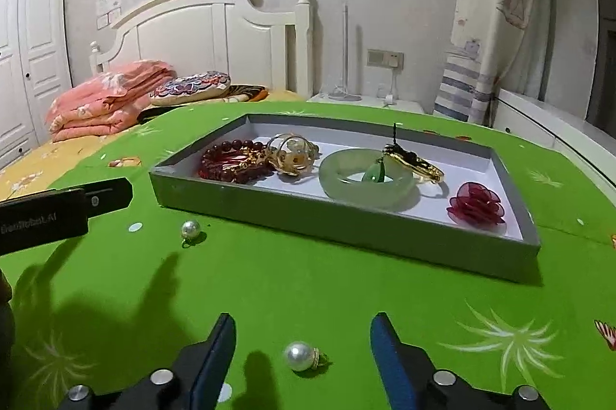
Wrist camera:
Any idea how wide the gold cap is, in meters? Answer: Just about 0.016 metres.
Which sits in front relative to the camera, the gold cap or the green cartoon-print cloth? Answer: the gold cap
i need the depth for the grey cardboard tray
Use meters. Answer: It's about 0.178 metres away.
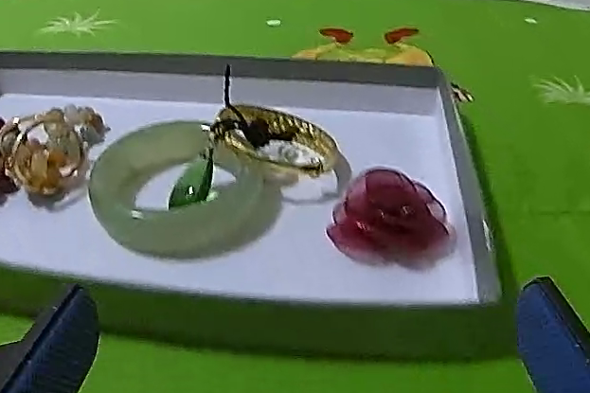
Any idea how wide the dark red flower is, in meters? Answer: Just about 0.050 metres.
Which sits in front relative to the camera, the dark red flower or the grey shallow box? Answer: the grey shallow box
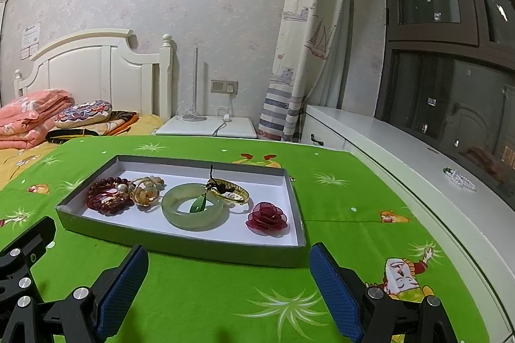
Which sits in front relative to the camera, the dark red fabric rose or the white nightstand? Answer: the dark red fabric rose
